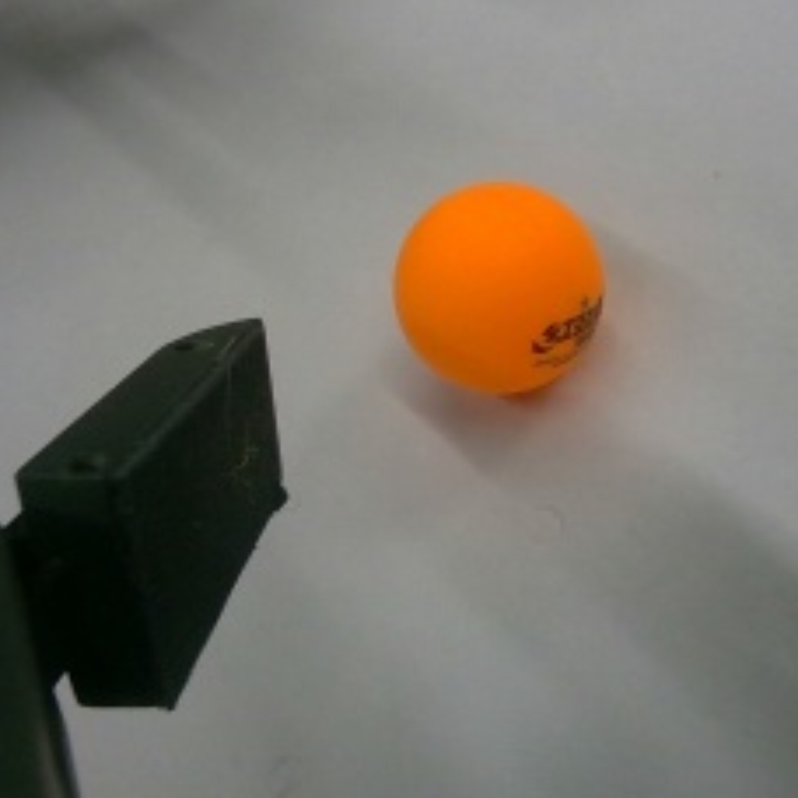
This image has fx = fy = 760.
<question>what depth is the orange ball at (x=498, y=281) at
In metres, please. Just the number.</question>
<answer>0.127</answer>
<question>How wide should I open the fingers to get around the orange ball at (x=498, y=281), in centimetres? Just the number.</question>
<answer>3.7</answer>
